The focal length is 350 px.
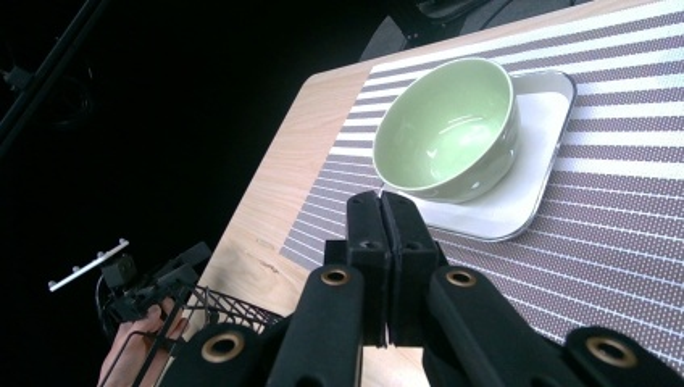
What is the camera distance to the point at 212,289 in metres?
0.549

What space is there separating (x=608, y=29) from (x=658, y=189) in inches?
5.93

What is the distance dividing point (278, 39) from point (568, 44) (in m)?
1.206

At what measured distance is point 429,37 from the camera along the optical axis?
5.361ft

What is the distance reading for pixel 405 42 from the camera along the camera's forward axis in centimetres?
169.0

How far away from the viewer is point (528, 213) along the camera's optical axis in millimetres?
255

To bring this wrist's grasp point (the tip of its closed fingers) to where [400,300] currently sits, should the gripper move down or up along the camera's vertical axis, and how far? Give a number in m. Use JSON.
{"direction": "down", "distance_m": 0.018}

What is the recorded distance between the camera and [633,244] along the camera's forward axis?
0.680 ft

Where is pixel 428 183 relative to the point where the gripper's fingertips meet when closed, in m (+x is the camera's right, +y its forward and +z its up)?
(0.070, 0.206, 0.016)

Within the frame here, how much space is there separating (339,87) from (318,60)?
99.9 centimetres

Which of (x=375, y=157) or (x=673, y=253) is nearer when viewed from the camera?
(x=673, y=253)

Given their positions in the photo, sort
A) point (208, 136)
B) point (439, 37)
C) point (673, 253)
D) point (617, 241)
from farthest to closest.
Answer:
point (439, 37)
point (208, 136)
point (617, 241)
point (673, 253)

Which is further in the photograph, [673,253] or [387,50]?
[387,50]

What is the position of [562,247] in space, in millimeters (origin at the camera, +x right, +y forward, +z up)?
(148, 233, -36)

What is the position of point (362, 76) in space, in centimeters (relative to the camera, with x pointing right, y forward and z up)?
(3.1, 53.0, 17.7)

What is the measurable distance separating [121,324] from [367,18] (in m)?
1.599

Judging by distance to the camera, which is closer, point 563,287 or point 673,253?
point 673,253

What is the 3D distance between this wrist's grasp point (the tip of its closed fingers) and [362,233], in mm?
27

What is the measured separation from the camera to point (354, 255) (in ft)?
0.256

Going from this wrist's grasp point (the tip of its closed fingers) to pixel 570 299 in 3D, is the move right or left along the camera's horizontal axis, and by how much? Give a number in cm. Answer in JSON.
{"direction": "right", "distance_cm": 13.4}

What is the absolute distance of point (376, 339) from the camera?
83mm

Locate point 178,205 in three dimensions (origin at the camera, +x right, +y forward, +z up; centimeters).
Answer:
(-53.7, 115.1, -4.1)

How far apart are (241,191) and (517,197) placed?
3.758ft

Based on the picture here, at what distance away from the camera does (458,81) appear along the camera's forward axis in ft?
0.985

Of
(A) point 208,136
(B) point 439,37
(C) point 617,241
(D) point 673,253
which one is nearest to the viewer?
(D) point 673,253

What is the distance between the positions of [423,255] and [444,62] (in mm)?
385

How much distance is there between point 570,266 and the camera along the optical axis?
224mm
